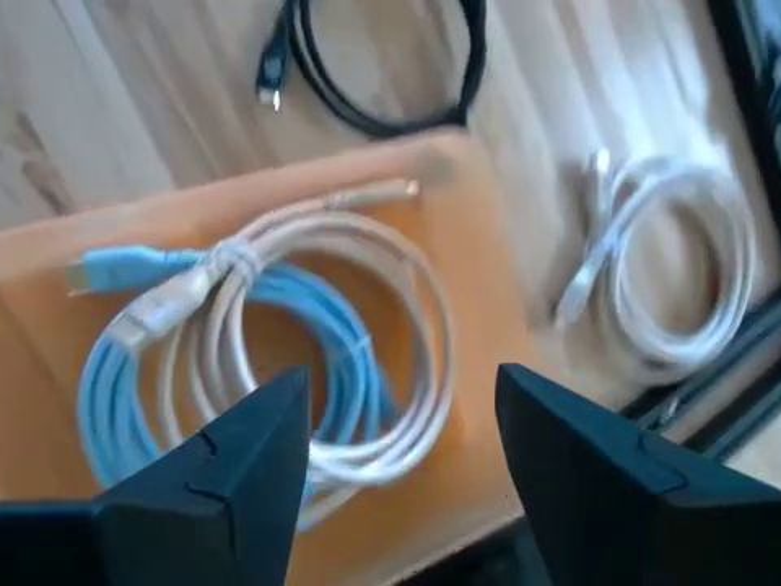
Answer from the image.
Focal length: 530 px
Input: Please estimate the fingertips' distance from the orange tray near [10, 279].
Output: 21.4cm.
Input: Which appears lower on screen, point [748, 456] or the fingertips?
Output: Point [748, 456].
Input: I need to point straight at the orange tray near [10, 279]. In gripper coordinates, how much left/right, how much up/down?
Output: Left: 17.0cm; down: 2.1cm.
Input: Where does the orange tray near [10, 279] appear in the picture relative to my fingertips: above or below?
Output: Above.
